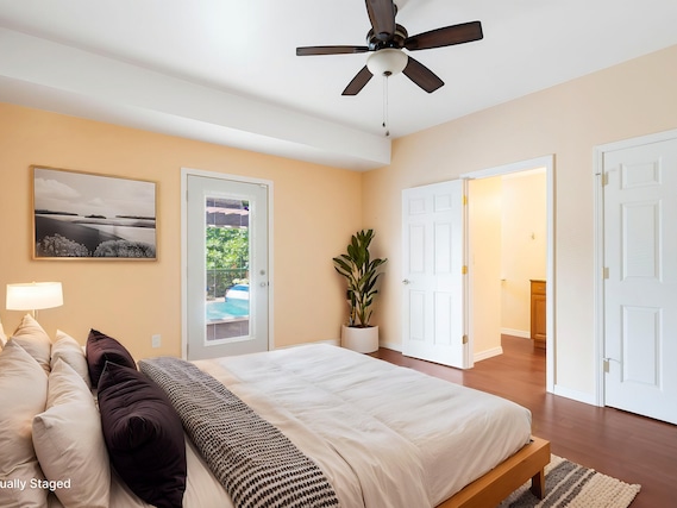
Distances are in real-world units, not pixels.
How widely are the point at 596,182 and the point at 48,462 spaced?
3837 mm

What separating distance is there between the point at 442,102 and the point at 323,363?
287 centimetres

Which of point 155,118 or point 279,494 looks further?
point 155,118

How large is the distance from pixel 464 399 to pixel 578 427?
59.2 inches

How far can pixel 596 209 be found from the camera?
312 cm

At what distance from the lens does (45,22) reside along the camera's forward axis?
2533 millimetres

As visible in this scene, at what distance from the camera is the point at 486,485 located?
1.51 meters

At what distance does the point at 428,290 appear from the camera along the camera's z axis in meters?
4.50

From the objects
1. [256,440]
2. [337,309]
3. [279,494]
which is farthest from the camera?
[337,309]

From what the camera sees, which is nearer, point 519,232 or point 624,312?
point 624,312

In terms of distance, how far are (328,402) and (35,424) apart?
1.13 meters

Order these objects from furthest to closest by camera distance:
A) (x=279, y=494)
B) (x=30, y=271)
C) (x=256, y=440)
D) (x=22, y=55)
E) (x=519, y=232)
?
(x=519, y=232) → (x=30, y=271) → (x=22, y=55) → (x=256, y=440) → (x=279, y=494)

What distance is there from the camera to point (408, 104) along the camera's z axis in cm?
380

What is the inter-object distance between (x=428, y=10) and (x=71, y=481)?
289cm

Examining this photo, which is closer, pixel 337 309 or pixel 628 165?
pixel 628 165

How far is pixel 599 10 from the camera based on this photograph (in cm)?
238

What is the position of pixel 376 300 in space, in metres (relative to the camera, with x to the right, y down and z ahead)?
(0.55, 0.66, 5.29)

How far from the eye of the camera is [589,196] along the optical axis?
10.4 ft

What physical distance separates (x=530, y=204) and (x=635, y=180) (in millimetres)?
3108

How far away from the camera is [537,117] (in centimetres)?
352

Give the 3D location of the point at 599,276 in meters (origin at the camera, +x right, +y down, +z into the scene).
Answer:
(2.21, 0.19, 3.11)

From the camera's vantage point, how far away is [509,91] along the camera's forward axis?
3.50 m

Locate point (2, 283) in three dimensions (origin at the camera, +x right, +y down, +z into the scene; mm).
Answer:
(-2724, 241, 3042)
